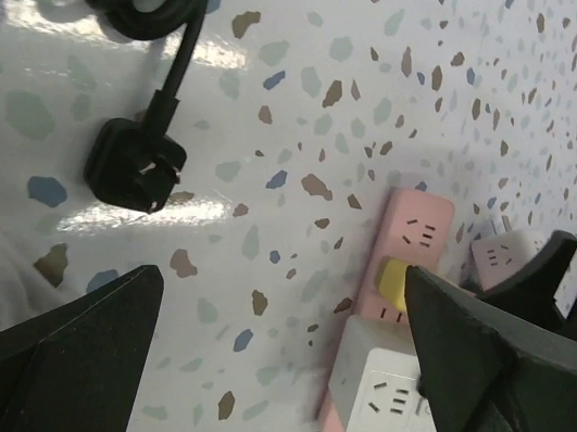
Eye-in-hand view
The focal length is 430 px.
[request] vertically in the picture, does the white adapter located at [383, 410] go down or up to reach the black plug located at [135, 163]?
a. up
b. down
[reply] a
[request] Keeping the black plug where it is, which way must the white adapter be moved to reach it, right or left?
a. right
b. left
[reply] b
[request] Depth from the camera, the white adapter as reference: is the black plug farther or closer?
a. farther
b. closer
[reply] b
